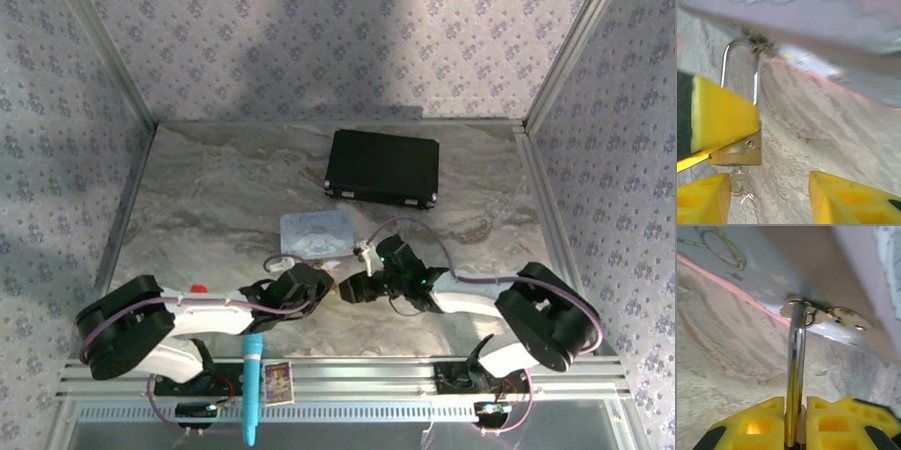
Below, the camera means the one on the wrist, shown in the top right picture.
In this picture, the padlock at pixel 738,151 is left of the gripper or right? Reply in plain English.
Relative to the end effector, the padlock at pixel 738,151 falls on the left.
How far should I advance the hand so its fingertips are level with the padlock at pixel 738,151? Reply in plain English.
Counting only the direction the gripper points, the padlock at pixel 738,151 is ahead of the jaw tips by 12 millimeters.
